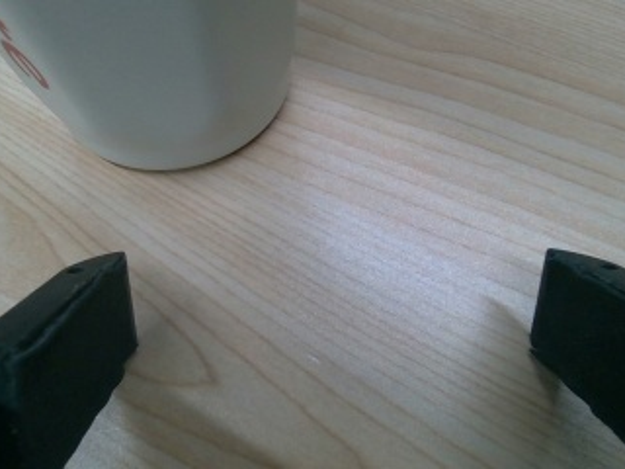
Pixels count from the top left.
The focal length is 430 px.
Operator: Relative to the camera, is the spot at (110,266) nearer than the spot at (176,110)?
Robot: yes
Operator: how far away is the spot at (202,124) from the camera in this shot
Report lengths in centimetres.
Robot: 10.5
Operator: Work out how far the spot at (370,385) is from the camera's viewpoint. Report lengths in centimetres.
Robot: 9.8
Operator: How far is the spot at (459,313) from me, looking through this camera? Report lengths in centimetres.
Robot: 10.7
Operator: How far from the camera would you say the spot at (20,194) is? Report lengths in centimetres.
Robot: 11.6
Operator: From the camera, how far is the spot at (483,354)? Report lengths in centimetres.
Robot: 10.3
